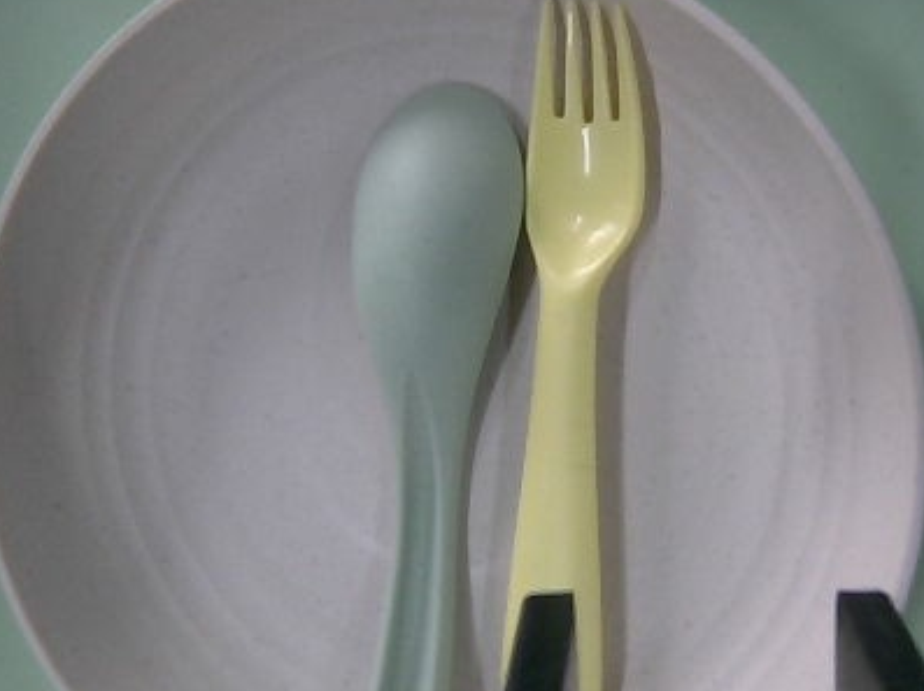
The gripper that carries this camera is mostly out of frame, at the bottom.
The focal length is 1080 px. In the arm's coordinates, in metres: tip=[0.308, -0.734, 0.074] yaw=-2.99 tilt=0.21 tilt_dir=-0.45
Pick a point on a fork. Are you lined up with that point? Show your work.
Fork: pixel (585, 143)
Going straight down, the gripper lands at: (738, 557)
Offset right in the image ≈ -0.028 m
Offset up in the image ≈ 0.084 m
Image right, in the arm's axes = (cos(yaw), sin(yaw)) = (cos(-2.99), sin(-2.99)) = (-0.989, -0.151)
Image up, in the arm's axes = (-sin(yaw), cos(yaw)) = (0.151, -0.989)
Move = offset right · image right + offset up · image up = -0.028 · (-0.989, -0.151) + 0.084 · (0.151, -0.989) = (0.040, -0.079) m
Goal = tip + move = (0.308, -0.734) + (0.040, -0.079) = (0.348, -0.813) m
Length of the move = √(0.040² + (-0.079)²) = 0.089 m
Lined up (within 0.02 m)? 0.089 ≥ 0.02, so no
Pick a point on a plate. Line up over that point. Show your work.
Plate: pixel (187, 461)
Going straight down, the gripper lands at: (738, 557)
Offset right in the image ≈ -0.122 m
Offset up in the image ≈ 0.019 m
Image right, in the arm's axes = (cos(yaw), sin(yaw)) = (cos(-2.99), sin(-2.99)) = (-0.989, -0.151)
Image up, in the arm's axes = (-sin(yaw), cos(yaw)) = (0.151, -0.989)
Move = offset right · image right + offset up · image up = -0.122 · (-0.989, -0.151) + 0.019 · (0.151, -0.989) = (0.124, 0.000) m
Goal = tip + move = (0.308, -0.734) + (0.124, 0.000) = (0.432, -0.734) m
Length of the move = √(0.124² + 0.000²) = 0.124 m
Lined up to begin with (within 0.02 m)? 0.124 ≥ 0.02, so no
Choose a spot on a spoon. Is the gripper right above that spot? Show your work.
Spoon: pixel (436, 231)
Going straight down, the gripper lands at: (738, 557)
Offset right in the image ≈ -0.055 m
Offset up in the image ≈ 0.067 m
Image right, in the arm's axes = (cos(yaw), sin(yaw)) = (cos(-2.99), sin(-2.99)) = (-0.989, -0.151)
Image up, in the arm's axes = (-sin(yaw), cos(yaw)) = (0.151, -0.989)
Move = offset right · image right + offset up · image up = -0.055 · (-0.989, -0.151) + 0.067 · (0.151, -0.989) = (0.065, -0.058) m
Goal = tip + move = (0.308, -0.734) + (0.065, -0.058) = (0.373, -0.792) m
Length of the move = √(0.065² + (-0.058)²) = 0.087 m
Lined up (within 0.02 m)? 0.087 ≥ 0.02, so no
